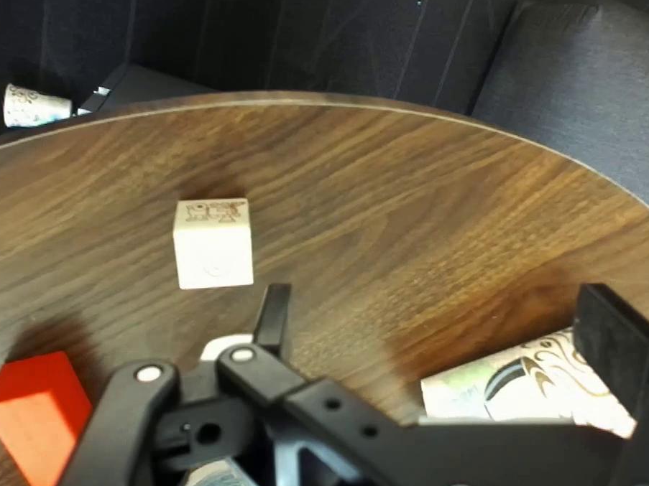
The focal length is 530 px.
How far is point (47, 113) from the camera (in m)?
1.101
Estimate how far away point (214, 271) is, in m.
0.222
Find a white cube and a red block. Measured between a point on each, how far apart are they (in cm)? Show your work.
White cube: at (213, 254), depth ≈ 21.8 cm
Red block: at (44, 405), depth ≈ 23.3 cm
Offset in the image plane ≈ 10.3 cm
Depth offset = 23.3 - 21.8 = 1.5 cm
Straight-line distance = √(offset in the image plane² + depth offset²) = √(10.3² + 1.5²) = 10.4 cm
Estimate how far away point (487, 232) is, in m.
0.280
